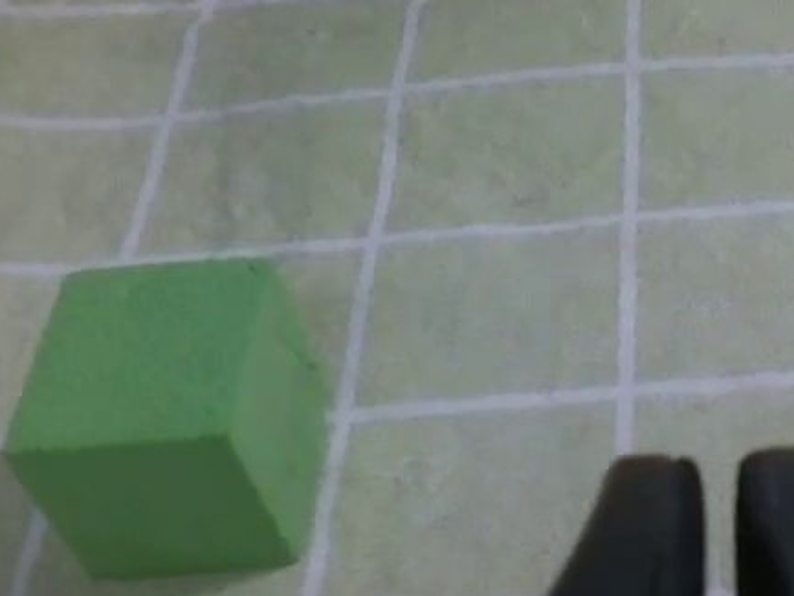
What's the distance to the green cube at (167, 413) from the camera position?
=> 0.24 m.
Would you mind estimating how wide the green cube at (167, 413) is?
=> 0.05 m.
